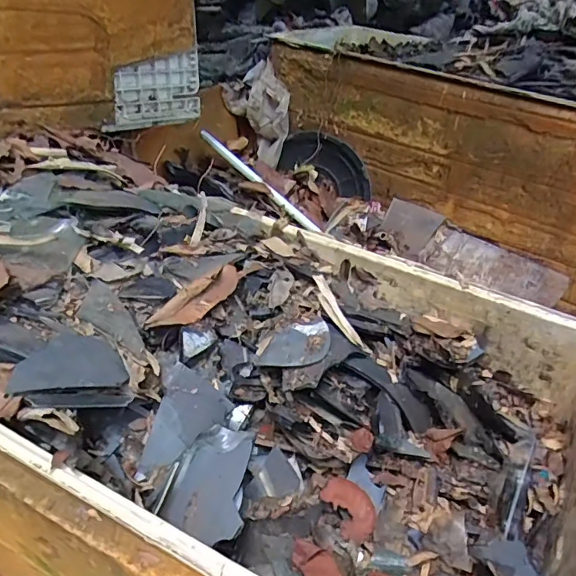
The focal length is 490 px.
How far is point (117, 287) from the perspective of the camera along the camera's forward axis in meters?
0.622

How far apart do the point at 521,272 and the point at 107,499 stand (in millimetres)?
1239

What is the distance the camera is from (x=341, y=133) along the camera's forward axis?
143.3cm

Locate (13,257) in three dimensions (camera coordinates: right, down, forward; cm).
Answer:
(-34.8, -3.8, 62.1)

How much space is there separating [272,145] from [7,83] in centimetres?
77.1

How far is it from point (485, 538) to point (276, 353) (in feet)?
1.044

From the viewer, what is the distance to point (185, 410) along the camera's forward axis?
52.1 cm

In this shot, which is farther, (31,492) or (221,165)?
(221,165)

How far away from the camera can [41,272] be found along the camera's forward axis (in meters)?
0.597

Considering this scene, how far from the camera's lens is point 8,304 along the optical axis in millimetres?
566

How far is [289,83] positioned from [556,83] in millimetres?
709

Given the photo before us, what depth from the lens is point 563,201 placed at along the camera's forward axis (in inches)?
48.26

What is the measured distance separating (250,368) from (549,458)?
0.382 metres

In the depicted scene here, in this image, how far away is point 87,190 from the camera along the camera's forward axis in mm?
776

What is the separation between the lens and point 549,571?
0.506 meters

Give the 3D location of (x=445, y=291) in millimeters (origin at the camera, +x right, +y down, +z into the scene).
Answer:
(226, 5, 703)

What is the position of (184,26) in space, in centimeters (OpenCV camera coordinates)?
(-21.8, -55.0, 102.9)

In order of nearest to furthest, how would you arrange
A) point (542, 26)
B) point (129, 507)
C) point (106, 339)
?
point (129, 507) → point (106, 339) → point (542, 26)

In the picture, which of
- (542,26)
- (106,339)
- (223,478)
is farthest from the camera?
(542,26)

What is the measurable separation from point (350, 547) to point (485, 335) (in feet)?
1.123

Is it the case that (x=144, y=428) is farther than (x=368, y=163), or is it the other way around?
(x=368, y=163)

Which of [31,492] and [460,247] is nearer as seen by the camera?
[31,492]

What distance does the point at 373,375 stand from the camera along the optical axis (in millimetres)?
661
